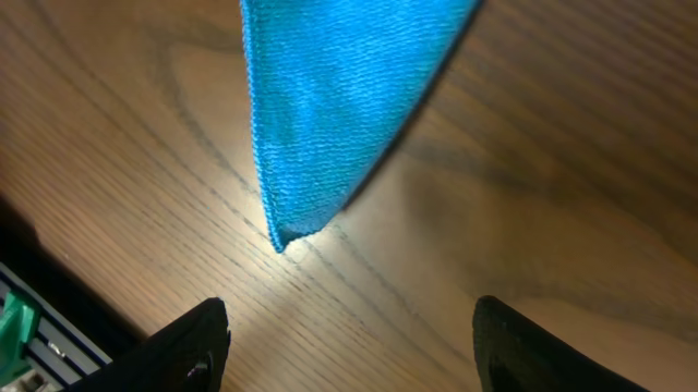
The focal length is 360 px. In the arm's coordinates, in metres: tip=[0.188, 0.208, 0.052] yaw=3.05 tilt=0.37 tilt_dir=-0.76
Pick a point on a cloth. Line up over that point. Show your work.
Cloth: at (345, 54)
Where the gripper would land: (390, 245)
Offset right in the picture ≈ -0.016 m
Offset up in the picture ≈ 0.078 m
Picture right, in the arm's axes = (cos(yaw), sin(yaw)) = (cos(3.05), sin(3.05)) = (-0.996, 0.091)
Picture up, in the arm's axes = (-sin(yaw), cos(yaw)) = (-0.091, -0.996)
Move = offset right * picture right + offset up * picture up = -0.016 * (-0.996, 0.091) + 0.078 * (-0.091, -0.996) = (0.009, -0.079) m
Target = tip + move = (0.188, 0.208) + (0.009, -0.079) = (0.197, 0.129) m
Length of the move = sqrt(0.009^2 + (-0.079)^2) = 0.080 m
Lined up before the move (within 0.02 m)? 0.080 >= 0.02, so no
